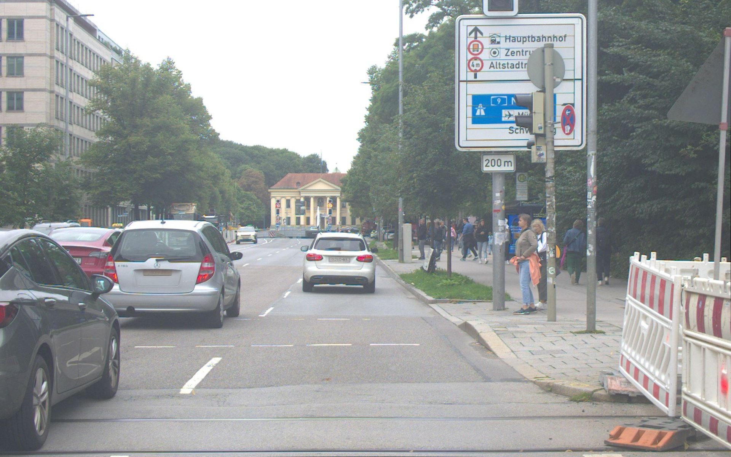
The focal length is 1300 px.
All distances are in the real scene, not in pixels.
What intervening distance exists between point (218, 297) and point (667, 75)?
1502cm

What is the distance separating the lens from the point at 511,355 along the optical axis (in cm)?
1457

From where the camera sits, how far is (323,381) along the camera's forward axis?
11996mm

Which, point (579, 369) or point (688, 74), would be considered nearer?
point (579, 369)

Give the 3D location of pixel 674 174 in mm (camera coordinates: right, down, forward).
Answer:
(6632, -1052, 27741)

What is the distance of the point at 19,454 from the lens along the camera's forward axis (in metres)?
7.85

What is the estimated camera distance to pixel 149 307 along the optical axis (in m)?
17.9

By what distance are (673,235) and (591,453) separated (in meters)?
24.1

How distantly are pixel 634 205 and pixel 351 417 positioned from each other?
2407 centimetres

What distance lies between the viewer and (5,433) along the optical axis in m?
7.46

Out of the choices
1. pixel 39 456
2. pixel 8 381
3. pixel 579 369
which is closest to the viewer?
pixel 8 381

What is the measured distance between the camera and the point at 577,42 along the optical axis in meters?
23.2

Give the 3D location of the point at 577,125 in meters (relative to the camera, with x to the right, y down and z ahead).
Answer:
(3.83, -1.75, 23.26)

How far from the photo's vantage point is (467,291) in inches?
1195

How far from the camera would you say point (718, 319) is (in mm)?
8210

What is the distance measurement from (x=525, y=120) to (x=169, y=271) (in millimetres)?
8166

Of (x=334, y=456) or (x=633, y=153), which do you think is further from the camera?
(x=633, y=153)

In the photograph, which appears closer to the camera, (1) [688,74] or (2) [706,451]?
(2) [706,451]

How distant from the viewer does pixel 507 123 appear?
23363 millimetres

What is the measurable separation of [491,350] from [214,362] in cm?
356

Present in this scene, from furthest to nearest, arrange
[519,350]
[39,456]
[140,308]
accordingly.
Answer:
[140,308] > [519,350] > [39,456]

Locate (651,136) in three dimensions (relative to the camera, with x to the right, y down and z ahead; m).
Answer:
(6.64, -2.01, 30.06)

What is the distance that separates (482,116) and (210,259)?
23.7 feet
